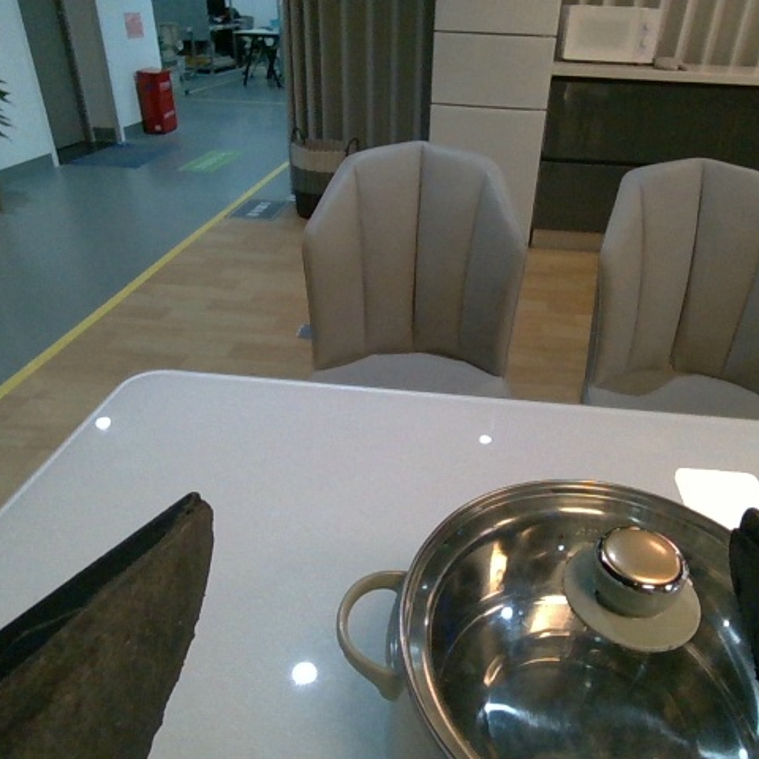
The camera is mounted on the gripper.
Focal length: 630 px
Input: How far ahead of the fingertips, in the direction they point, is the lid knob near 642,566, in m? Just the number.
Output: 0.145
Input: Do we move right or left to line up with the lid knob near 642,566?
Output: right
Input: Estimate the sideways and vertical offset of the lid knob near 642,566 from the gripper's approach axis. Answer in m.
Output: right by 0.104 and down by 0.159
